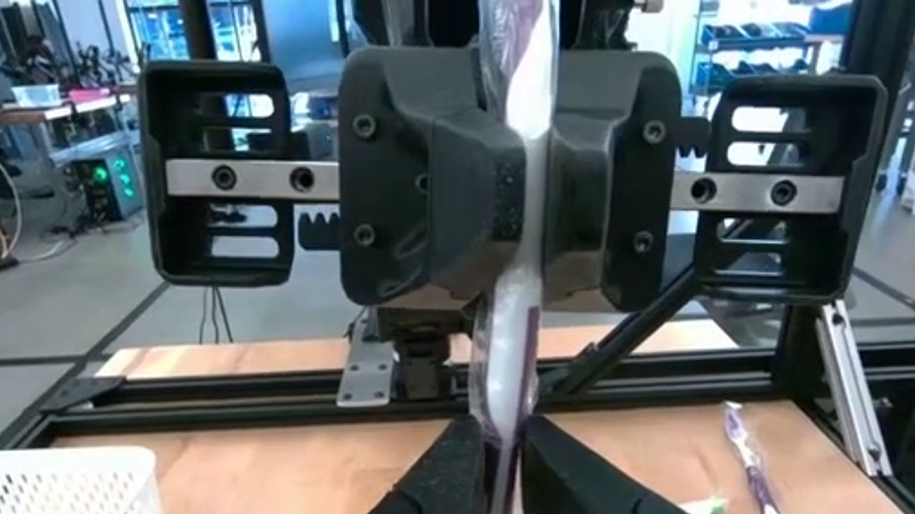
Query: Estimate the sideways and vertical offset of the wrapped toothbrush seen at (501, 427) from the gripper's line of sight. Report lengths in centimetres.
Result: 0.1 cm to the right, then 0.7 cm up
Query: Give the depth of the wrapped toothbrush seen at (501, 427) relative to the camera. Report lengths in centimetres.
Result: 9.9 cm
